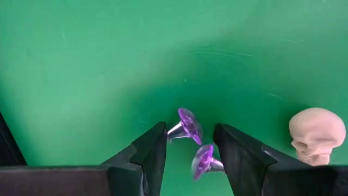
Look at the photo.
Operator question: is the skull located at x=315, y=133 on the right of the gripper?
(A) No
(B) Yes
(B) Yes
